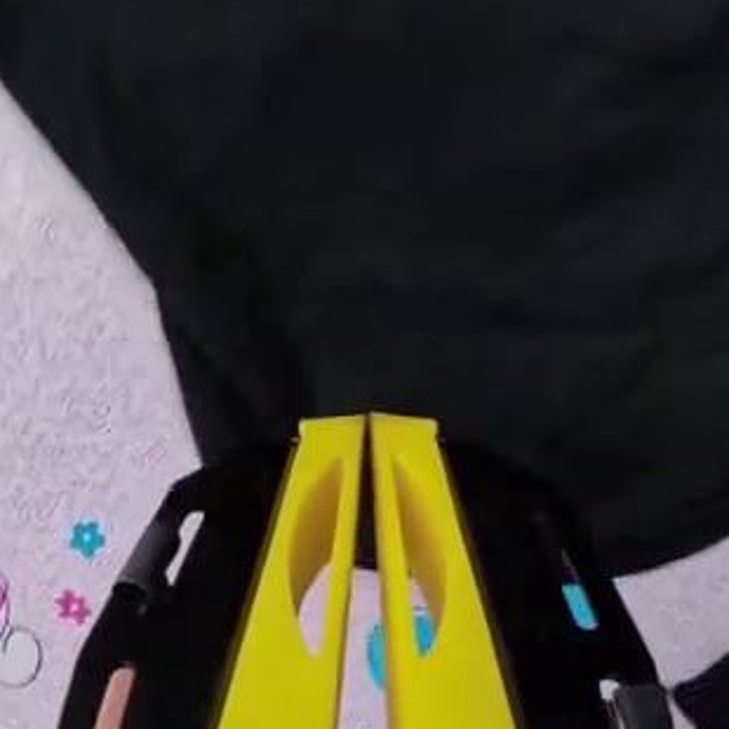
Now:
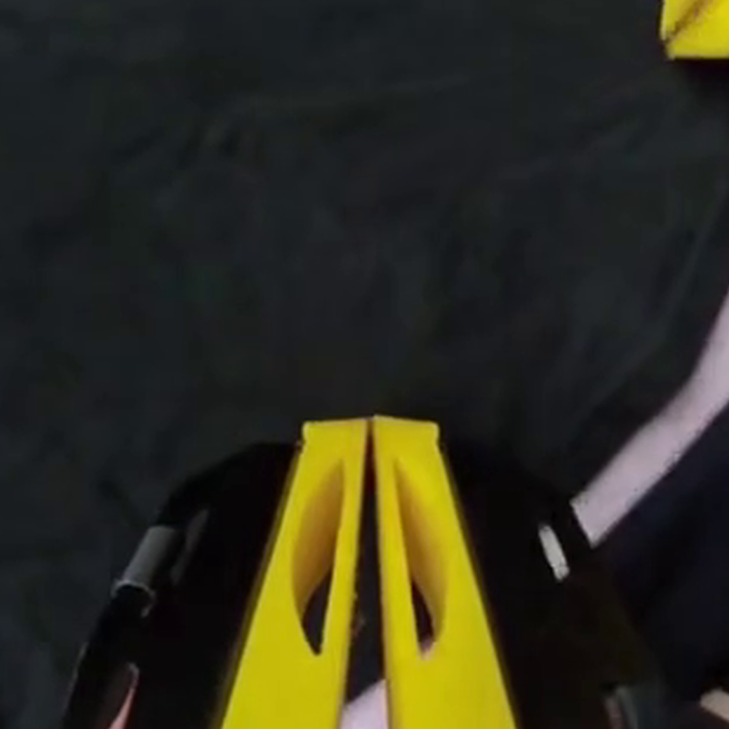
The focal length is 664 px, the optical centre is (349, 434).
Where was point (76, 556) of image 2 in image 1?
[600, 345]
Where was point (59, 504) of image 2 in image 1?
[603, 295]
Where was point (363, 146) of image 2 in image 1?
out of view
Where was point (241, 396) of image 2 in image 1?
out of view
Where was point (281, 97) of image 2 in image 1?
out of view
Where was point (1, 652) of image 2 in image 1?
[484, 421]
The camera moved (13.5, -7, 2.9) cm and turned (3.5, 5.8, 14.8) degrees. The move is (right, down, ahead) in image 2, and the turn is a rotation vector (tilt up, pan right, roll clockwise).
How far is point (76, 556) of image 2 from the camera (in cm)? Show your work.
Same point in image 1: (600, 345)
Lens distortion: too large to triangulate
Depth by eye ≈ 18.9 cm
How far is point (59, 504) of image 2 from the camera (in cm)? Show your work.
Same point in image 1: (603, 295)
Lens distortion: too large to triangulate
Depth by eye ≈ 18.6 cm
